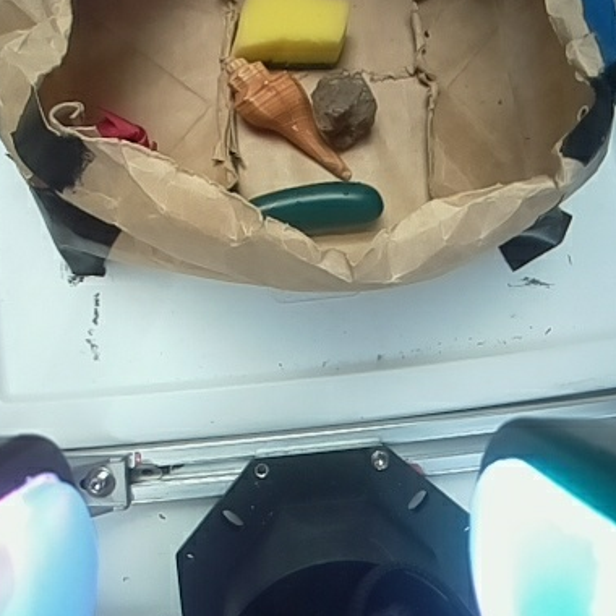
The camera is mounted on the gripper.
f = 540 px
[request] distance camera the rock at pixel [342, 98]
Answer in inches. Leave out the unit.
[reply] 10.4
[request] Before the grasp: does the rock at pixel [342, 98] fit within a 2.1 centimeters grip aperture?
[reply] nope
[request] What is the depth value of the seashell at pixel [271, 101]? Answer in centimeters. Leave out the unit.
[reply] 26.6
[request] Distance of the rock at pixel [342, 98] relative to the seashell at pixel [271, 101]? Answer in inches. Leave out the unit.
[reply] 1.4
